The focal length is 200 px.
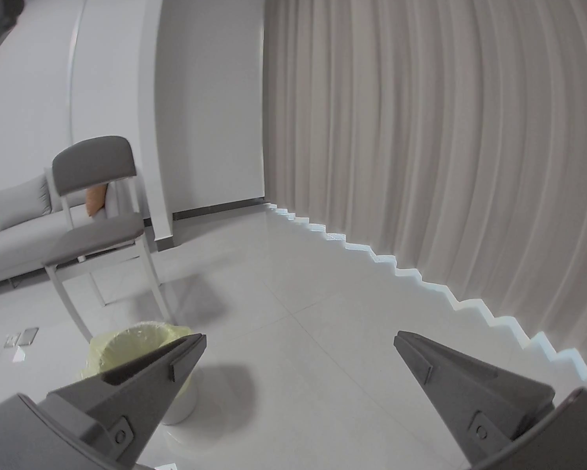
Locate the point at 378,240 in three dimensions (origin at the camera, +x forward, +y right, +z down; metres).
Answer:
(1.209, 0.528, 0.034)

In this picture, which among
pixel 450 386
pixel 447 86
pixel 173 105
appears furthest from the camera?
pixel 173 105

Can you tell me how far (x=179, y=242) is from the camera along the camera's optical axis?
153.2 cm

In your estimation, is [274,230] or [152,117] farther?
[274,230]

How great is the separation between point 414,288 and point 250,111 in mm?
2320

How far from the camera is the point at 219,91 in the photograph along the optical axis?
183.4 cm

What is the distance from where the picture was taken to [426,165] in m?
0.853

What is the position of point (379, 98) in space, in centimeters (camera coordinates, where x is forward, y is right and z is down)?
(101.5, 50.5, -80.9)

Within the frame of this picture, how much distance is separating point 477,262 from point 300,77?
5.914 ft

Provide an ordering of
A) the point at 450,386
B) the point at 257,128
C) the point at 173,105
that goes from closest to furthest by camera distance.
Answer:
the point at 450,386, the point at 173,105, the point at 257,128

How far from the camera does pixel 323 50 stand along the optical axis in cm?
120.2

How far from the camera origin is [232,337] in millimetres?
728

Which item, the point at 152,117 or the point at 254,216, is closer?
the point at 152,117

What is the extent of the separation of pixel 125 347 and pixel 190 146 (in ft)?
6.537

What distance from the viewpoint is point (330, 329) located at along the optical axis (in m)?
0.761

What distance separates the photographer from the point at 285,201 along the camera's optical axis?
2103 millimetres

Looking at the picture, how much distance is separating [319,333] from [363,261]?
0.640 m

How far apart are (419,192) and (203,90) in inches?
85.97

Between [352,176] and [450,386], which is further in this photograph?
[352,176]

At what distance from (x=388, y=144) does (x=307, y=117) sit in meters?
0.849

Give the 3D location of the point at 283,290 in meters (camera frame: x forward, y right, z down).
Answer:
(0.999, -0.049, 0.278)

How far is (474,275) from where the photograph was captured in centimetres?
72.7

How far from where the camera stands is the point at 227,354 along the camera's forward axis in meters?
0.655
